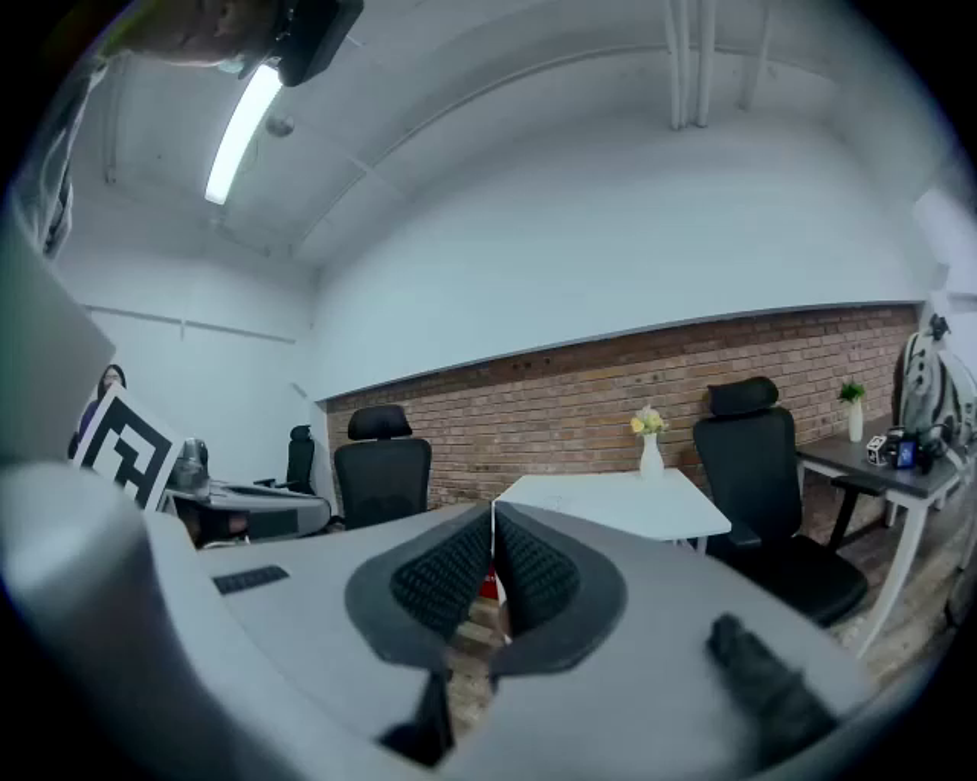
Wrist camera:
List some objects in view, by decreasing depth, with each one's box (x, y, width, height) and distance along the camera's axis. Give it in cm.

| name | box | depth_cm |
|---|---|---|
| black office chair | [255, 426, 59, 70] | 190.1 |
| black office chair | [334, 406, 98, 123] | 108.9 |
| white flower vase | [640, 433, 24, 46] | 86.4 |

